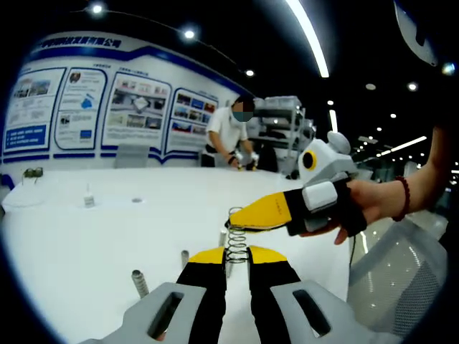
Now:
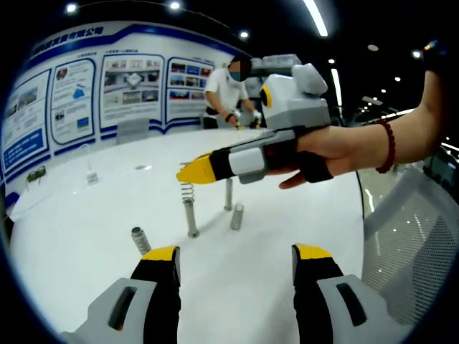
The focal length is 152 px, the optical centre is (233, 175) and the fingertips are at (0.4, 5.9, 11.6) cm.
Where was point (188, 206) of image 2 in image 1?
[184, 256]
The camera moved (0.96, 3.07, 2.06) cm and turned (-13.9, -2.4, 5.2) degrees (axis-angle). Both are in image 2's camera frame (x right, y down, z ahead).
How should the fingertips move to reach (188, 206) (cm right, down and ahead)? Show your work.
Same point in image 1: (184, 256)
Lens distortion: too large to triangulate
Estimated depth ≈ 18.3 cm
Right of the camera ≈ -5.7 cm
Down from the camera ≈ 3.9 cm
Offset = (right, down, depth) − fingertips = (-5.7, 3.9, 18.3) − (0.4, 5.9, 11.6) = (-6.1, -2.0, 6.7) cm
Would closing now pinch that exact spot? no
